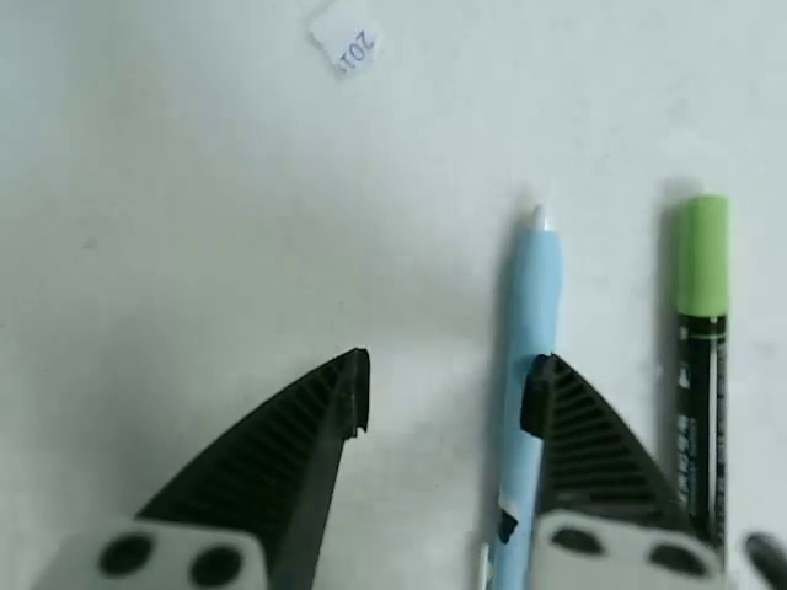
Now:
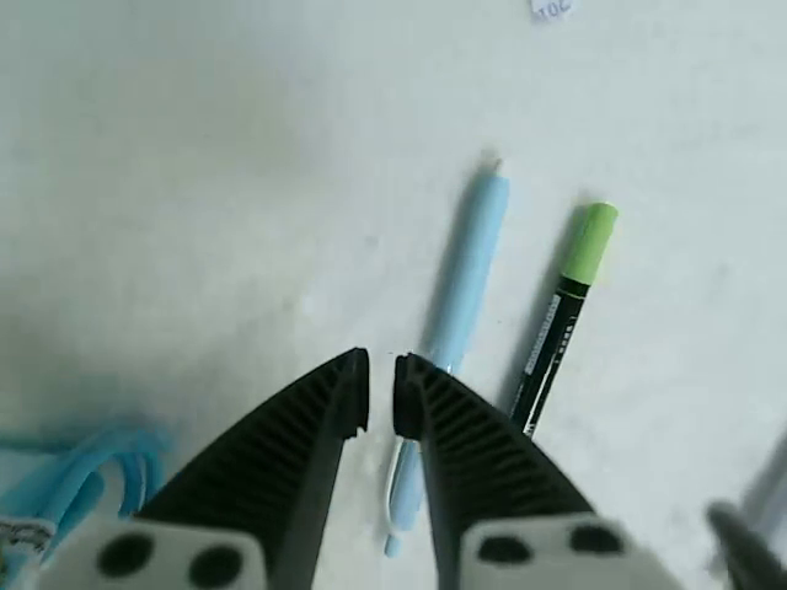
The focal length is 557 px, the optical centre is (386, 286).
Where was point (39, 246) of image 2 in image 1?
out of view
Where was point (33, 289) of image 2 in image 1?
out of view
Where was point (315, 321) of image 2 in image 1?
hidden
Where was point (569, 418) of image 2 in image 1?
hidden
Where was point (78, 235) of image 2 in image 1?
out of view
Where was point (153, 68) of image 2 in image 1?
out of view
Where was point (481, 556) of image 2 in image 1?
on the gripper
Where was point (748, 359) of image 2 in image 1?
out of view
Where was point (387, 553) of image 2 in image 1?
out of view
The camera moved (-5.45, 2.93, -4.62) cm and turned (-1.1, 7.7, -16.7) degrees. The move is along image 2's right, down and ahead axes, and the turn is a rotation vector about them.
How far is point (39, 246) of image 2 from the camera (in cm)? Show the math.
Match in image 1: out of view, so can't triangulate
Depth ≈ 20.4 cm
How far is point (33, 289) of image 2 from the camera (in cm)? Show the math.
Match in image 1: out of view, so can't triangulate
Depth ≈ 20.8 cm
